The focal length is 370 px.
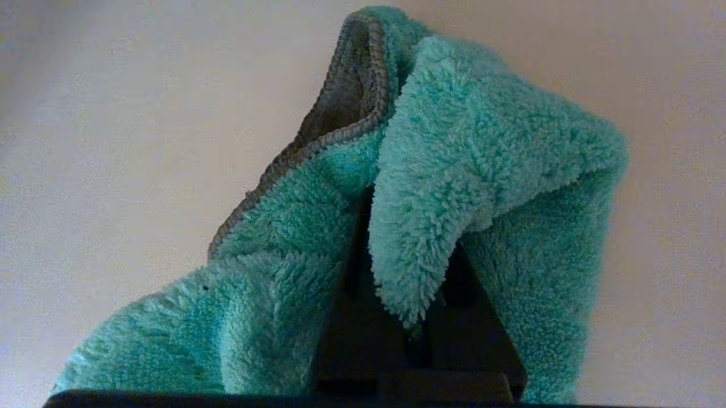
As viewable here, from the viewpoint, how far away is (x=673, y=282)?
112 millimetres

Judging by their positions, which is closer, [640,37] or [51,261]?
[640,37]

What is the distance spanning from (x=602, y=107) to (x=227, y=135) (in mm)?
142

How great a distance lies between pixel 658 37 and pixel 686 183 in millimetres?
51

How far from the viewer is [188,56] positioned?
168 millimetres

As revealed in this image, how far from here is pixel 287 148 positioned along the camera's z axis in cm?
14.0

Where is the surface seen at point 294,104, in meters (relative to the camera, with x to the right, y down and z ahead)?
(-0.029, -0.043, 0.151)

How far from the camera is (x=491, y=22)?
0.454 ft

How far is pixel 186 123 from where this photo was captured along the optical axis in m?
0.162

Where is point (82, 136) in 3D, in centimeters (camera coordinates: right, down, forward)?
(-13.5, -3.4, 17.6)

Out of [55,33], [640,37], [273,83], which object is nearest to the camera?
[640,37]

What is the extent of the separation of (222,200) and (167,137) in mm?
42

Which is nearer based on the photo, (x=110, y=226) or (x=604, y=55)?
(x=604, y=55)

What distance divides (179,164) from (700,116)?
7.58 inches

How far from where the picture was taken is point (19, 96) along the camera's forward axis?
0.190 m

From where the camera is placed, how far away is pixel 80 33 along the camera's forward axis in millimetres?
186

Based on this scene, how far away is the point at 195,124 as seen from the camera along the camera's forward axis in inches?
6.33

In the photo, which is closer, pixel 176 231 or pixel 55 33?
pixel 176 231

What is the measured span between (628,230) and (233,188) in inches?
5.60

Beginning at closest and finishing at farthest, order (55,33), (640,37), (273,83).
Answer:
(640,37) < (273,83) < (55,33)

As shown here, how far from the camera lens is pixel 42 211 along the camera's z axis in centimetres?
17.6

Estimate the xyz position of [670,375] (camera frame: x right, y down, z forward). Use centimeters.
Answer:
(9.0, 4.9, 10.8)
